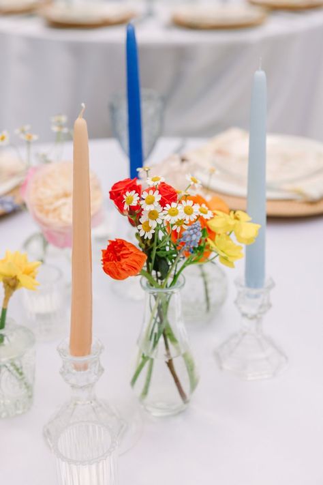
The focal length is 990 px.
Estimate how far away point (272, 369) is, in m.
1.117
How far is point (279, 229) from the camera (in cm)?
146.7
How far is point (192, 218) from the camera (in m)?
0.913
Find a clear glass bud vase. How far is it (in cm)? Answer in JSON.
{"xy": [163, 353], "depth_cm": 100.3}
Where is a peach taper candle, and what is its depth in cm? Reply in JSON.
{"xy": [82, 243], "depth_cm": 86.9}
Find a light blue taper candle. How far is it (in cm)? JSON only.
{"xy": [257, 181], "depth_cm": 103.5}
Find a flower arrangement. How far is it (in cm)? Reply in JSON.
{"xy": [170, 255], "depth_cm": 94.1}
